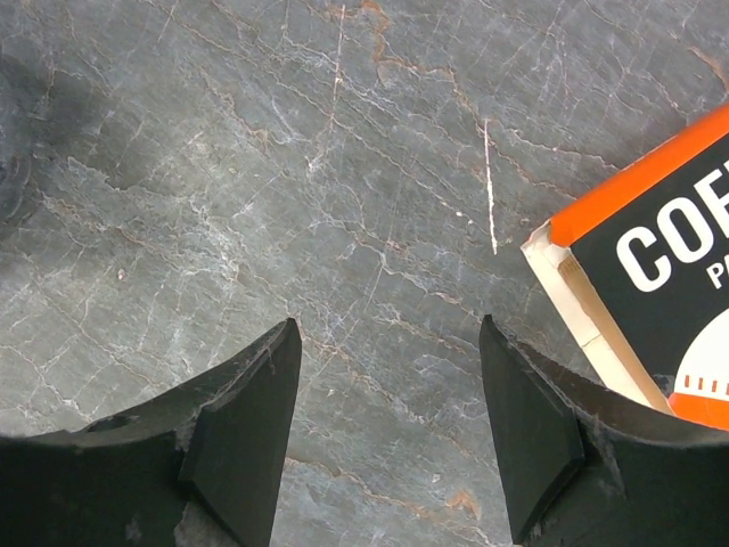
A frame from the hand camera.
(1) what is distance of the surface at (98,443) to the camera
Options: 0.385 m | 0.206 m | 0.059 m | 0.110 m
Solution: 0.059 m
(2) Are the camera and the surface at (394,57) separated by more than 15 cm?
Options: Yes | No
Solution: Yes
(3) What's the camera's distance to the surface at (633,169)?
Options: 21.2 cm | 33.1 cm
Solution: 21.2 cm
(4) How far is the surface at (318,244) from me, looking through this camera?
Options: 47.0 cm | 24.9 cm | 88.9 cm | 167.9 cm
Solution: 24.9 cm
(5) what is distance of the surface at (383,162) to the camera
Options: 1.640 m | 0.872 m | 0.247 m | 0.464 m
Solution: 0.247 m
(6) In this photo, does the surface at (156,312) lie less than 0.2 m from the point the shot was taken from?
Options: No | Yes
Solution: No
